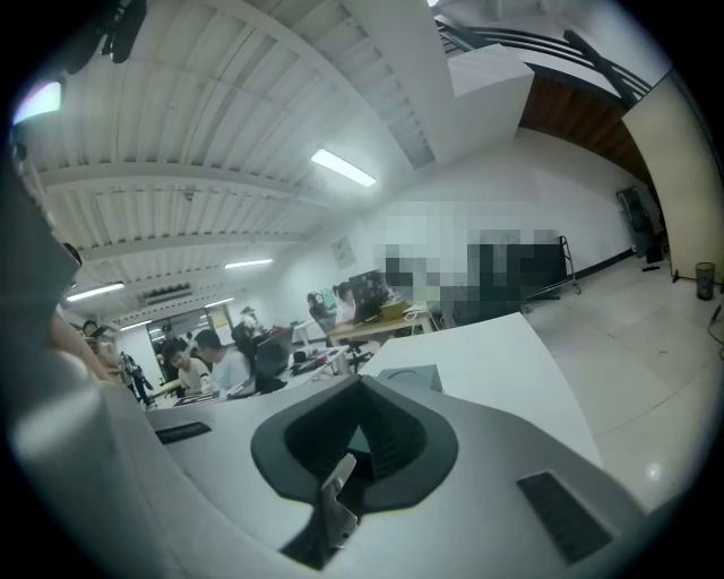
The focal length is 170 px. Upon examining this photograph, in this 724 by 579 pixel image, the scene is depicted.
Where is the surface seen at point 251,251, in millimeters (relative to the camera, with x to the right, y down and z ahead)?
(-3117, -1298, 4524)

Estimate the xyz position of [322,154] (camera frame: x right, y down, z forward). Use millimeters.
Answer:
(-396, -1639, 1639)

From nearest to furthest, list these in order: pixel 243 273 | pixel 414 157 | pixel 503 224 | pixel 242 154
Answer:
pixel 242 154 → pixel 503 224 → pixel 414 157 → pixel 243 273

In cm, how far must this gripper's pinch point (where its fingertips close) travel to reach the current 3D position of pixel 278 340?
91.1

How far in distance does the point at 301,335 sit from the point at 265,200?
3.277 metres

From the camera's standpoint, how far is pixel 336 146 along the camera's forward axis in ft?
6.893

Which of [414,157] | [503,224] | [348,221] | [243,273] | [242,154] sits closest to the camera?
[242,154]

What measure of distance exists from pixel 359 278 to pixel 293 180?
2391mm

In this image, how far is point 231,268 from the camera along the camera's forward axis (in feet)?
15.680

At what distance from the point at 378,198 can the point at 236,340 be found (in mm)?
3679

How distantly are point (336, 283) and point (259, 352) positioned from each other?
3.653 metres

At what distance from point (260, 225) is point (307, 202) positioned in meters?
1.217

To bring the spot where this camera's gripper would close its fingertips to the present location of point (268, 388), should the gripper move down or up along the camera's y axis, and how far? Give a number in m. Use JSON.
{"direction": "down", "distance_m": 0.425}

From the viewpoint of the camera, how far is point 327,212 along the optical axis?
4.143 meters

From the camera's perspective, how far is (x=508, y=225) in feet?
7.804

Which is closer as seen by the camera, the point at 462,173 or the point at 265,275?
the point at 462,173

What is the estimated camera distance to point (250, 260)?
169.06 inches

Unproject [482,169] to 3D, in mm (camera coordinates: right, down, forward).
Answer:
(2367, -2390, 2371)

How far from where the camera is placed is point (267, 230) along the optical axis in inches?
152.18

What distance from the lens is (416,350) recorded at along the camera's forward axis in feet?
2.323

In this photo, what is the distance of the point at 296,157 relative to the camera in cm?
206.9

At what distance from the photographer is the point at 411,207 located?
318.9cm

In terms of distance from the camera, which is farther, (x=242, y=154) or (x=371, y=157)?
(x=371, y=157)

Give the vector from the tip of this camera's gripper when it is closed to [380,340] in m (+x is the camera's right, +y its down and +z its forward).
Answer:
(0.322, 0.559, 2.131)

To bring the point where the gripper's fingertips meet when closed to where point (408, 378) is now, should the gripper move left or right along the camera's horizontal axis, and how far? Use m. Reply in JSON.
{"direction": "right", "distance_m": 0.135}

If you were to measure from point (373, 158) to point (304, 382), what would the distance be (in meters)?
3.519

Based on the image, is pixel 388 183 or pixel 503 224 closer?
pixel 503 224
